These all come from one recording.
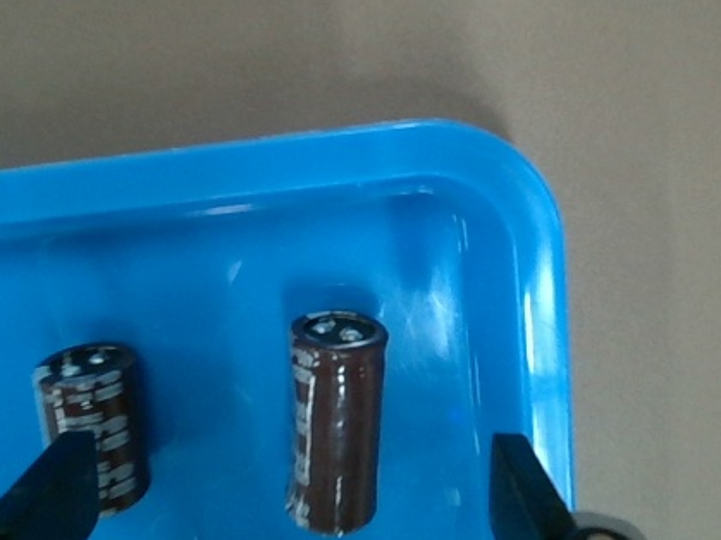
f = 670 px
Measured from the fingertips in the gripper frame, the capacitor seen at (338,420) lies 0 inches to the right, 0 inches up and 1 inch forward.
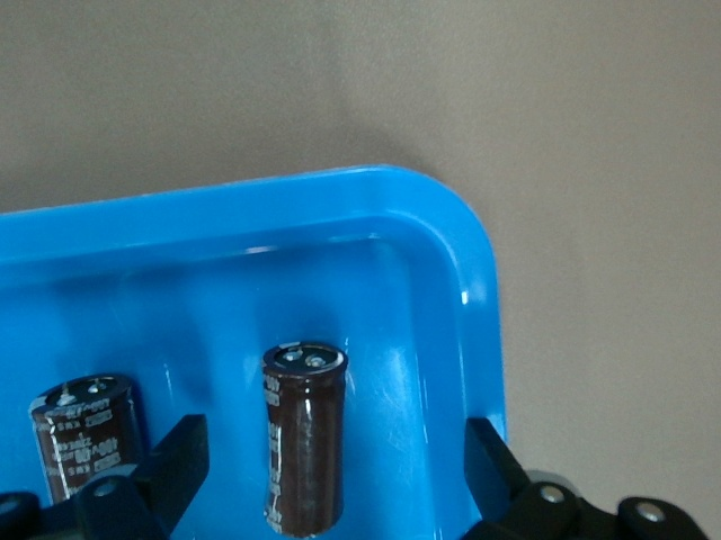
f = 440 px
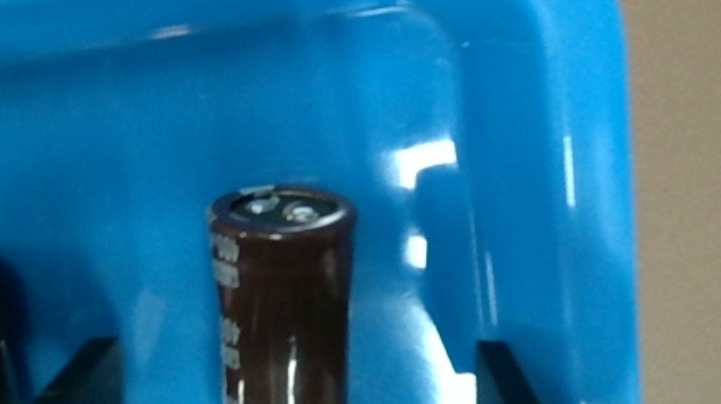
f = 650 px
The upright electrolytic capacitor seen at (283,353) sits 2 inches from the gripper's fingertips.
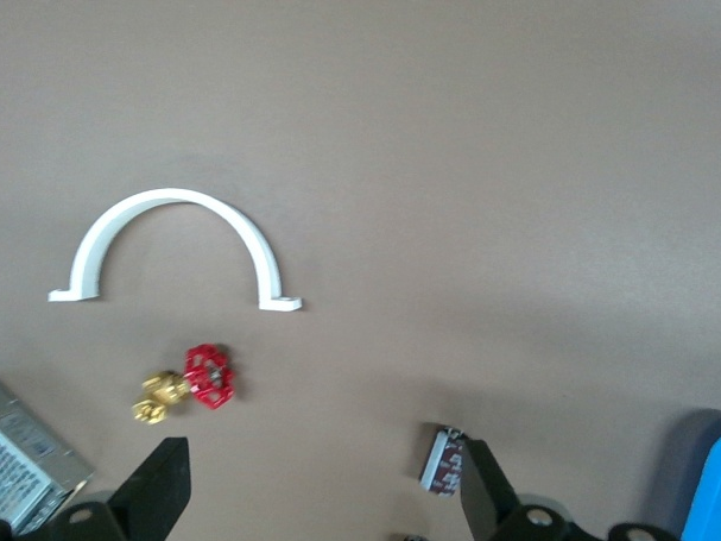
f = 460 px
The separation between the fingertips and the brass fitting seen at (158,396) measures 10 inches.
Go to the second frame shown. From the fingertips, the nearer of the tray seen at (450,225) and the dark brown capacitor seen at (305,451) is the dark brown capacitor.
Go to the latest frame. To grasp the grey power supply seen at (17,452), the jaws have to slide left.
